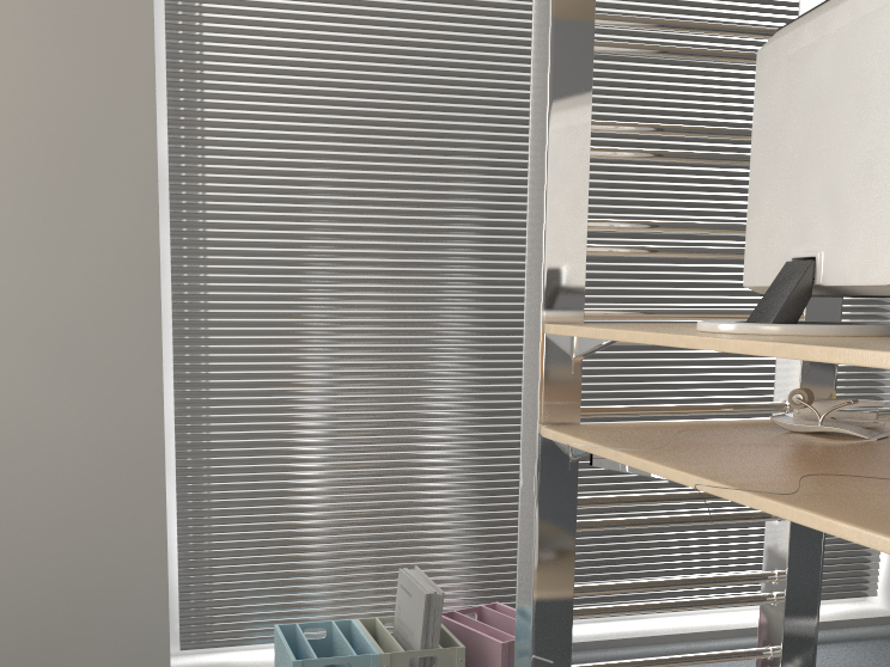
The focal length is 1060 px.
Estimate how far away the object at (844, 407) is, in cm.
166.8
